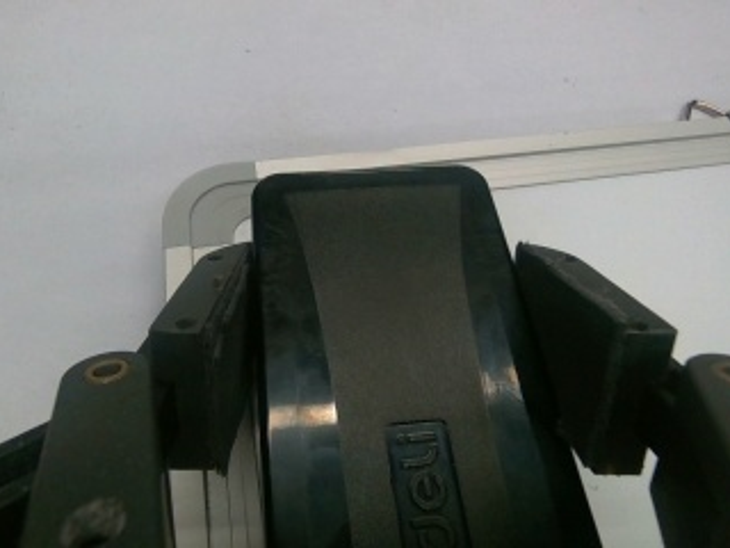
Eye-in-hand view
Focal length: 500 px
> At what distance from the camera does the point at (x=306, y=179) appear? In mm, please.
approximately 99 millimeters
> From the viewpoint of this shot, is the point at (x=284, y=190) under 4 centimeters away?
no
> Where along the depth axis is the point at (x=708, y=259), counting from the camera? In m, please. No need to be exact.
approximately 0.14 meters
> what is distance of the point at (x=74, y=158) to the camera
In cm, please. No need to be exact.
approximately 15 centimeters
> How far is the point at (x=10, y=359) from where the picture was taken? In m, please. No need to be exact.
approximately 0.11 meters
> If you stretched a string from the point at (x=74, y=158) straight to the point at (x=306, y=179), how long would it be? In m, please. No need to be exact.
approximately 0.09 meters
